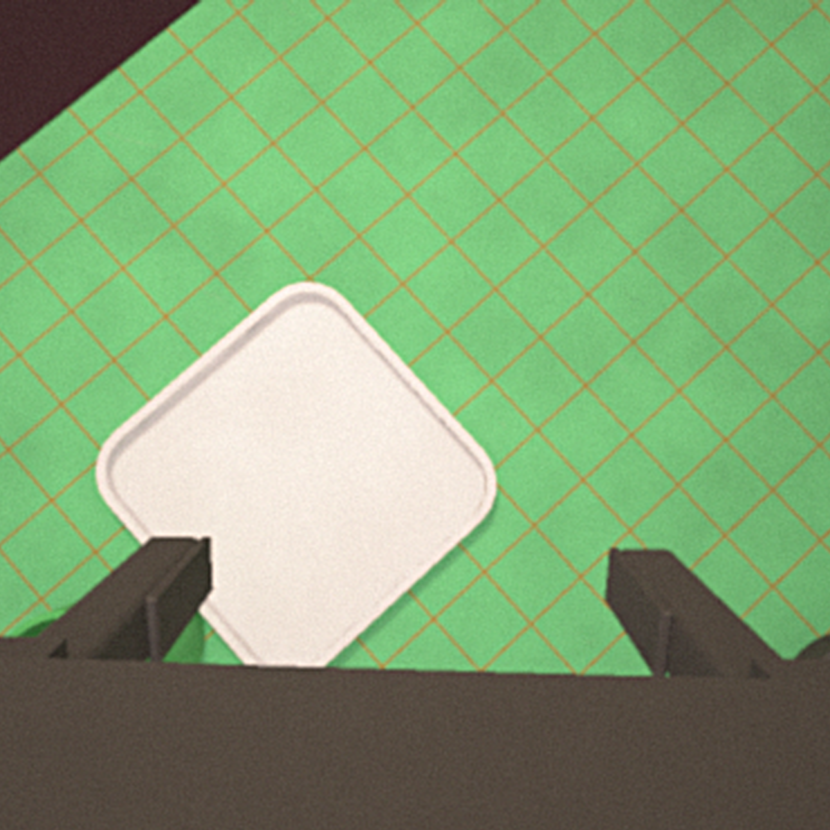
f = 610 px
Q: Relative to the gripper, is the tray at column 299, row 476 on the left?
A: yes
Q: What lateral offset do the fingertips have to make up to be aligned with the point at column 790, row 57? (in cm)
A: 23.8 centimetres to the right
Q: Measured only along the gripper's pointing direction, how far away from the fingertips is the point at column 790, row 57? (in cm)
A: around 30.3 centimetres
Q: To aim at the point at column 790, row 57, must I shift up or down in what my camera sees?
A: up
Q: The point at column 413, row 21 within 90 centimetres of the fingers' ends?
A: yes
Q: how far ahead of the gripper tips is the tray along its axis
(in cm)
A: around 21.5 centimetres
